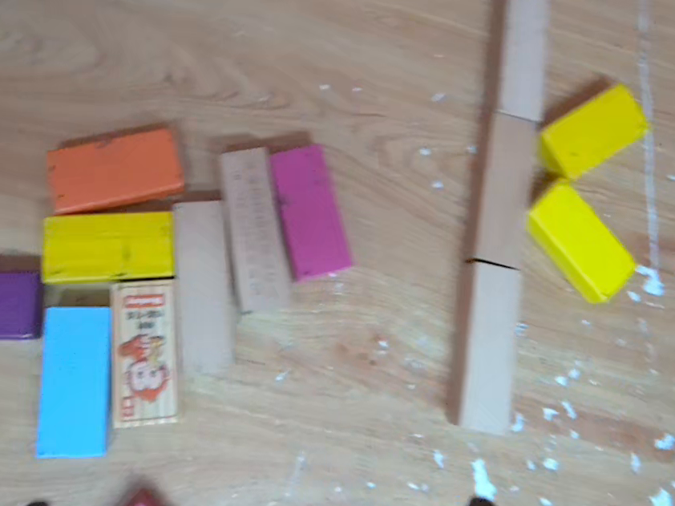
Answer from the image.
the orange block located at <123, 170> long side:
62 mm
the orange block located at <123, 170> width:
32 mm
